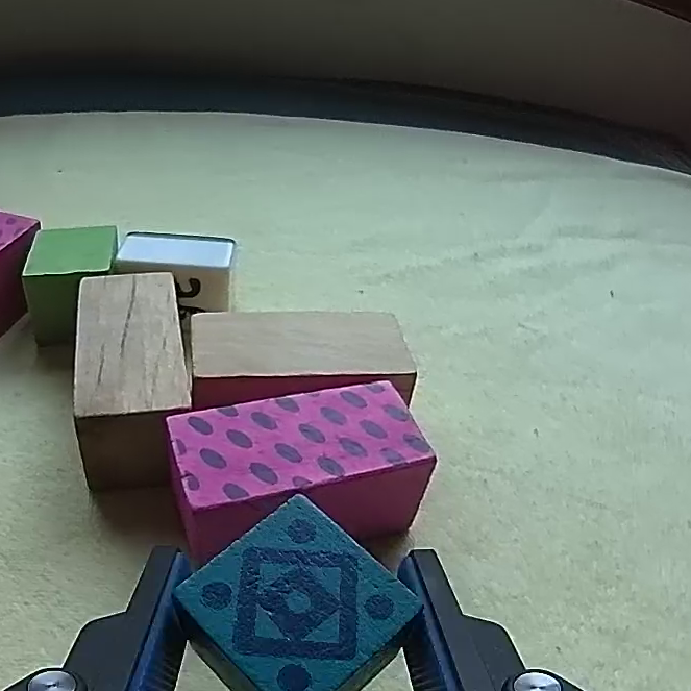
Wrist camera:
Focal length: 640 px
If you tore the picture into two strips with a vertical tear separating the pink dotted block @ (349, 450) from the green cube @ (66, 253), which strip would the green cube @ (66, 253) be on, the left or right strip? left
If a robot told to pick up whichever of the teal block @ (291, 615) or the green cube @ (66, 253) is on the right grabbed the wrong one, which did it grab? the green cube
Going from the top of the image toward the bottom, which do you get to later: the teal block @ (291, 615) or the green cube @ (66, 253)? the teal block
If this photo were flipped vertically, top to bottom, would the teal block @ (291, 615) be on the right or left side of the plain wooden cube @ (129, 352)? right
Does nudging the plain wooden cube @ (129, 352) toward the right edge of the picture mean closing in on the pink dotted block @ (349, 450) sideways? yes
If this photo were converted to a disparity image with closer points shown lighter, which would be darker, the plain wooden cube @ (129, 352) or the teal block @ (291, 615)? the plain wooden cube
